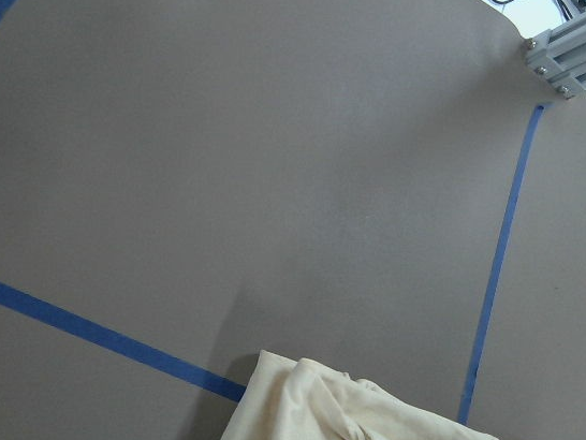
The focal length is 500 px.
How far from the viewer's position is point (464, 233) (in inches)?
16.10

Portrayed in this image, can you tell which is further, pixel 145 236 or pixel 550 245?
pixel 550 245

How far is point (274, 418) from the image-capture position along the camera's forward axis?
11.67 inches

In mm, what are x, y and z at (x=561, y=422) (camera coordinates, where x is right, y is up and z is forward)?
(228, -172, 423)

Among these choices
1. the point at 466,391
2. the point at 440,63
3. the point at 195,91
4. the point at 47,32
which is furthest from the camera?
the point at 440,63

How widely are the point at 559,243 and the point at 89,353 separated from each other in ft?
1.328

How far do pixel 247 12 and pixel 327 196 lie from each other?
14.3 cm

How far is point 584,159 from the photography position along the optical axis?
49.6 centimetres

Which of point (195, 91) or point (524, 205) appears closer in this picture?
point (195, 91)

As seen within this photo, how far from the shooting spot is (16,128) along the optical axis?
276 mm

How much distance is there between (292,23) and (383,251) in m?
0.182

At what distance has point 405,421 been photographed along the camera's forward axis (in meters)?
0.344

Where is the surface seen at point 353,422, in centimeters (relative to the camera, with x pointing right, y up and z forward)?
(3.8, -12.7, 31.5)

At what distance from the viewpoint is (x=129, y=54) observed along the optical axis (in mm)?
310

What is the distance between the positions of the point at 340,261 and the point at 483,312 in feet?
0.454

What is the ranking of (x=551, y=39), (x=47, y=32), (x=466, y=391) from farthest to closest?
1. (x=551, y=39)
2. (x=466, y=391)
3. (x=47, y=32)

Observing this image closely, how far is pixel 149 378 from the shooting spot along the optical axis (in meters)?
0.285

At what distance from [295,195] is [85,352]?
0.532 feet

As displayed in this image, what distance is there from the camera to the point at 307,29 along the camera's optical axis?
0.373 meters

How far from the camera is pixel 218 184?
322mm

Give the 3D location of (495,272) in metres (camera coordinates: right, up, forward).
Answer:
(0.169, -0.044, 0.417)

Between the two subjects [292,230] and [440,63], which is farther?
[440,63]

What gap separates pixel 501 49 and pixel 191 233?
13.65 inches
